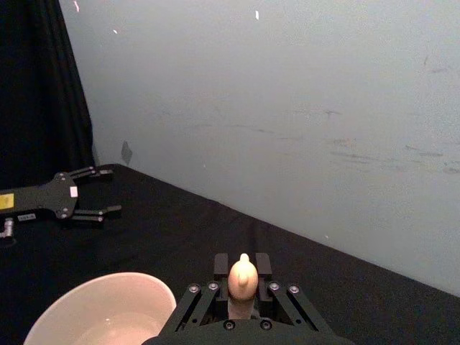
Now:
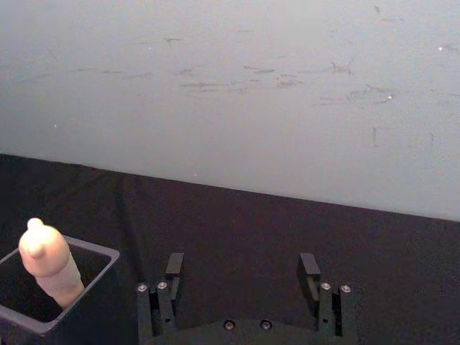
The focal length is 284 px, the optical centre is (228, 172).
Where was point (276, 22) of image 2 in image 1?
[455, 110]
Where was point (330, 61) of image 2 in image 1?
out of view
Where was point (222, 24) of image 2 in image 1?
[389, 105]
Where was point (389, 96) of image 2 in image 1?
out of view
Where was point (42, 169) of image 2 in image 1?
[186, 200]
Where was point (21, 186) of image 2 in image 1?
[172, 213]
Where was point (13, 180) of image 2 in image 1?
[165, 206]
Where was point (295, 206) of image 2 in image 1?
[444, 301]
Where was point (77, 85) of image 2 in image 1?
[232, 137]
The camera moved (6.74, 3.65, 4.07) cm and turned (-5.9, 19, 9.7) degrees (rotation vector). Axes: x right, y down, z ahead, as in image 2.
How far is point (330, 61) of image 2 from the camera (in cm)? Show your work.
In image 1: out of view, so can't triangulate
Depth ≈ 32.9 cm
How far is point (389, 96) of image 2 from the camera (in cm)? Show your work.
In image 1: out of view, so can't triangulate
Depth ≈ 32.6 cm
